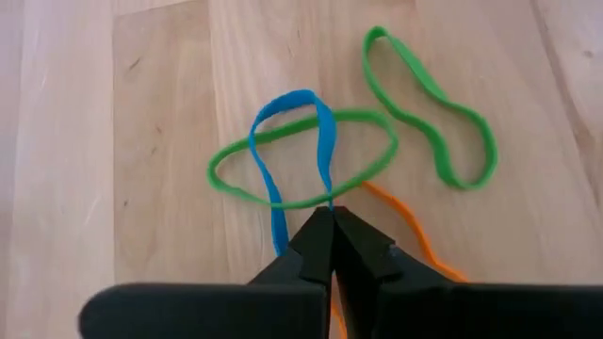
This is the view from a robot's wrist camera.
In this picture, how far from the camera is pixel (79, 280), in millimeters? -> 123 mm, roughly.
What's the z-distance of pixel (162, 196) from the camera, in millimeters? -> Approximately 126 mm.
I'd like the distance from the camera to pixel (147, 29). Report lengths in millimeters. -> 143 mm.
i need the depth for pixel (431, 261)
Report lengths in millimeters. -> Its depth is about 110 mm.
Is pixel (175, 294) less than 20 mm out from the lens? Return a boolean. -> false
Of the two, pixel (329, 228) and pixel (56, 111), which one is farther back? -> That's pixel (56, 111).
